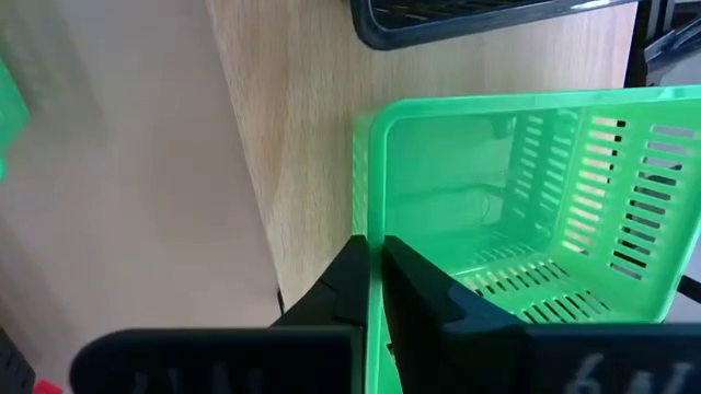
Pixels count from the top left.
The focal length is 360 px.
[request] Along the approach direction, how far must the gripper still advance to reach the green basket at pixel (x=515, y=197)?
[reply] Roughly 0.092 m ahead of the tips.
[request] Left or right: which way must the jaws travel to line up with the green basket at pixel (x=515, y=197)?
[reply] I'm going with right.
